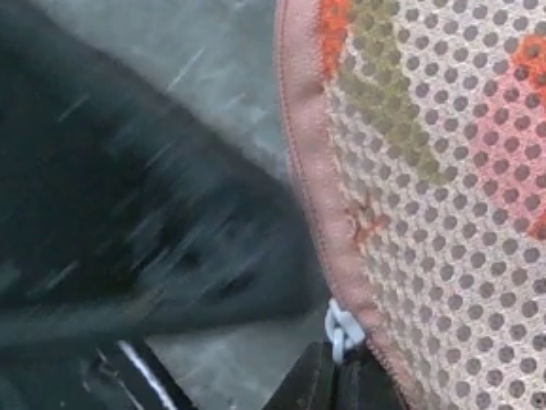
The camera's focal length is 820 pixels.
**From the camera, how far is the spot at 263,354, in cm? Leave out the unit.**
21.6

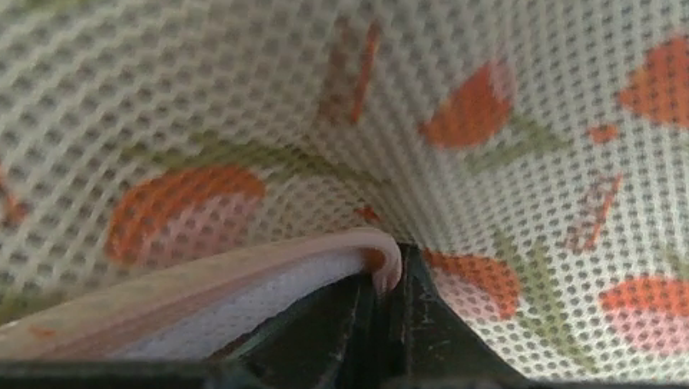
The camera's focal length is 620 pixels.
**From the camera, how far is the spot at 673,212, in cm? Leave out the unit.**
11.8

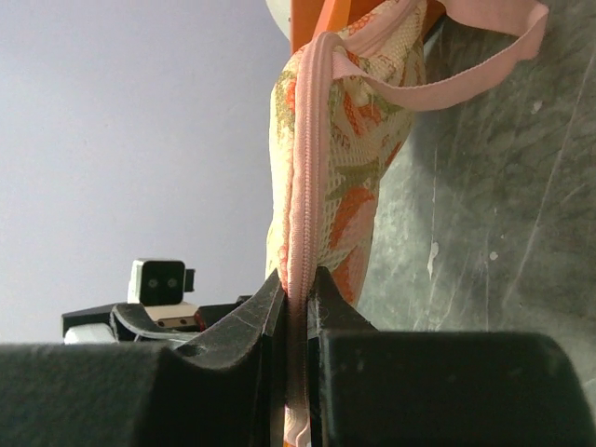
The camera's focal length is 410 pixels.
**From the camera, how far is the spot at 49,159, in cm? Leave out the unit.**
78.4

